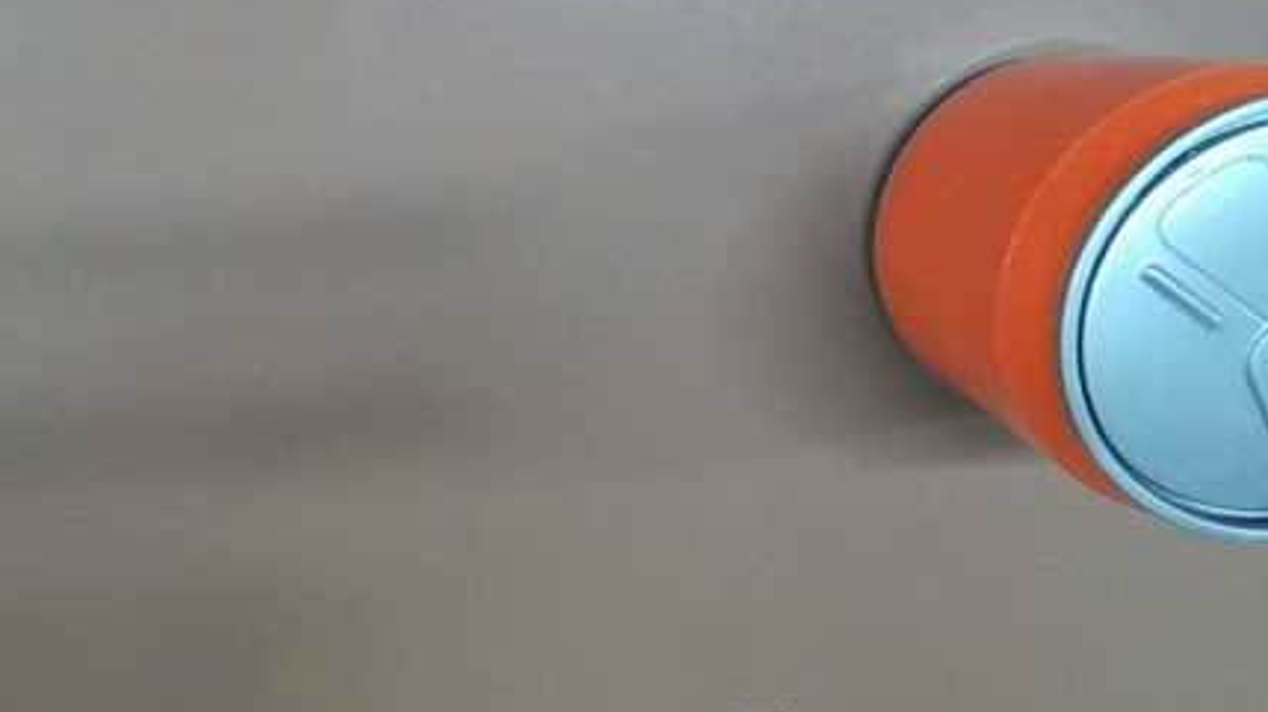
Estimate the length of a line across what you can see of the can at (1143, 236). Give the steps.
True size ≈ 17.8 cm
Opposite edges: (1143, 57), (1143, 506)
Size in pixels = 506 - 57 = 449 px
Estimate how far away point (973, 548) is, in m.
0.641
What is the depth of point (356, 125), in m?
0.604
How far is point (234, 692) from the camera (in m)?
0.689
